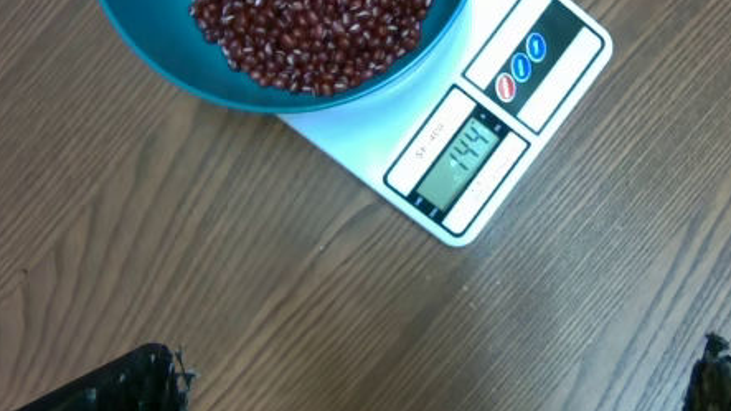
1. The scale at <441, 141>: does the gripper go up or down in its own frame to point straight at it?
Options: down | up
down
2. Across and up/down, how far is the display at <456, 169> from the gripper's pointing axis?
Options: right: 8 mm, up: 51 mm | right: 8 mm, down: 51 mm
right: 8 mm, down: 51 mm
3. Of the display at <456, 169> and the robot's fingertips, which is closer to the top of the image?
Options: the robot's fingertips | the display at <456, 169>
the display at <456, 169>
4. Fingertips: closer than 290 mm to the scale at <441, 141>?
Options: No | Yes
Yes
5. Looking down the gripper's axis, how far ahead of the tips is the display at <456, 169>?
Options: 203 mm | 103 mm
203 mm
